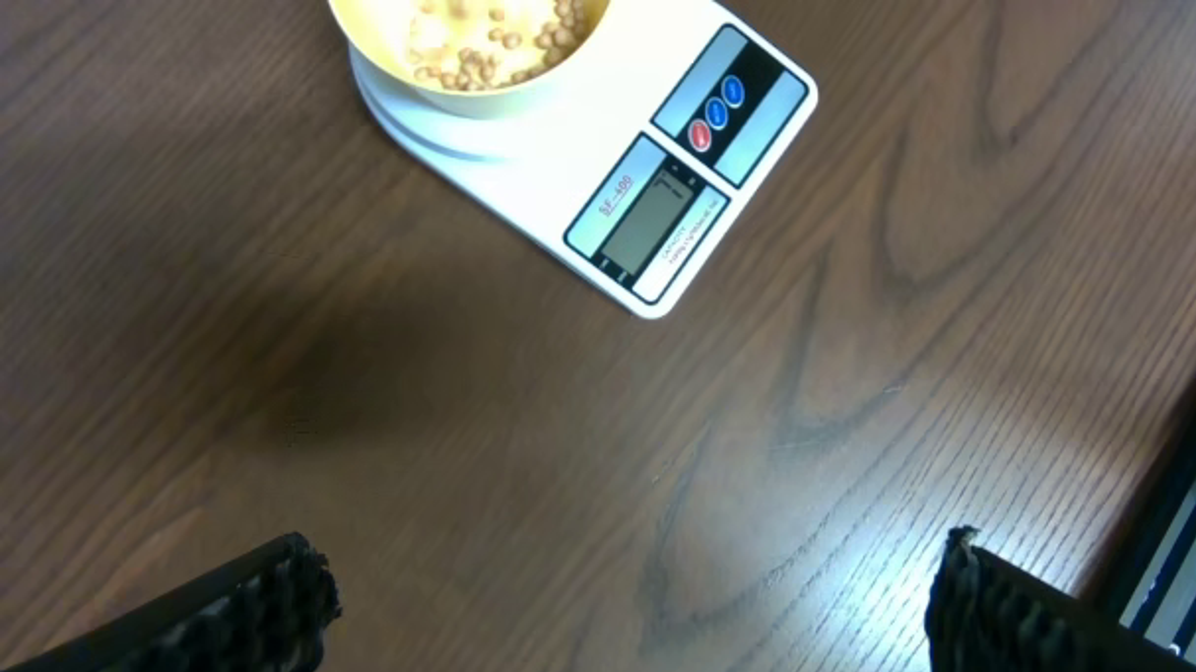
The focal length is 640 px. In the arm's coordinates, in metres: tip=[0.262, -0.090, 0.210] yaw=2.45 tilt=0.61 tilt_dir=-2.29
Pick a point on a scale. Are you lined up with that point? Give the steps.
Scale: at (623, 170)
Where the gripper would land if lowered vertically: (625, 492)
Error right in the image ≈ -0.003 m
Error up in the image ≈ 0.154 m
Image right, in the arm's axes = (cos(yaw), sin(yaw)) = (cos(2.45), sin(2.45)) = (-0.770, 0.638)
Image up, in the arm's axes = (-sin(yaw), cos(yaw)) = (-0.638, -0.770)
Move = error right × image right + error up × image up = -0.003 × (-0.770, 0.638) + 0.154 × (-0.638, -0.770) = (-0.096, -0.120) m
Goal = tip + move = (0.262, -0.090) + (-0.096, -0.120) = (0.166, -0.210) m
Length of the move = √((-0.096)² + (-0.120)²) = 0.154 m
Lined up (within 0.02 m)? 0.154 ≥ 0.02, so no
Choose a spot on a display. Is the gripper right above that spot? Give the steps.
Display: at (663, 203)
Where the gripper would land if lowered vertically: (625, 492)
Error right in the image ≈ 0.016 m
Error up in the image ≈ 0.139 m
Image right, in the arm's axes = (cos(yaw), sin(yaw)) = (cos(2.45), sin(2.45)) = (-0.770, 0.638)
Image up, in the arm's axes = (-sin(yaw), cos(yaw)) = (-0.638, -0.770)
Move = error right × image right + error up × image up = 0.016 × (-0.770, 0.638) + 0.139 × (-0.638, -0.770) = (-0.101, -0.097) m
Goal = tip + move = (0.262, -0.090) + (-0.101, -0.097) = (0.161, -0.187) m
Length of the move = √((-0.101)² + (-0.097)²) = 0.140 m
Lined up (within 0.02 m)? 0.140 ≥ 0.02, so no
